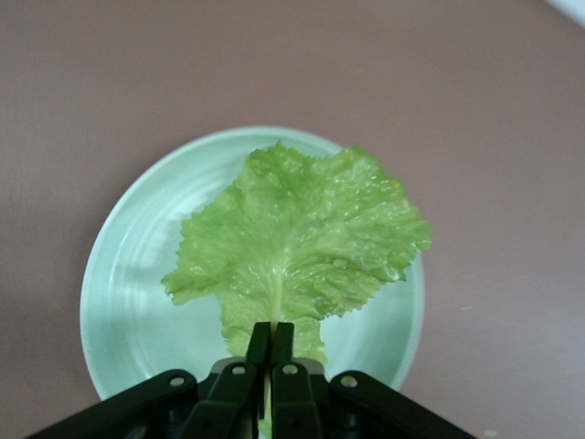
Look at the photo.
What is the true 3D distance from the lettuce at (298, 232) to the point at (104, 88)? Tell me briefly. Answer: ~0.145 m
What is the true 3D distance from the point at (283, 105) to the mint plate at (128, 273)? Tell me briefly. Answer: ~0.141 m
What is the true 3D distance from the point at (280, 230) to the point at (512, 346)? Tell me briefly. Answer: ~0.241 m
What is the true 3D distance from the point at (381, 277) to the point at (375, 356)? Tell me briefly. Answer: ~0.095 m
